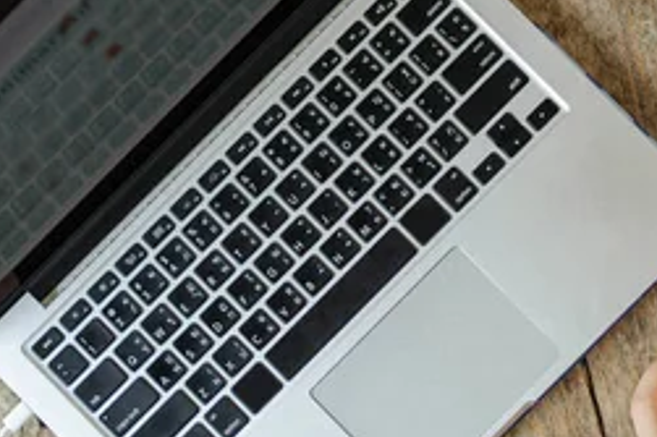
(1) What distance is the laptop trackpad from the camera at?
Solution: Approximately 92 cm.
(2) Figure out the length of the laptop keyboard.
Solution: Approximately 27 cm.
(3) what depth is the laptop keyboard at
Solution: Approximately 92 cm.
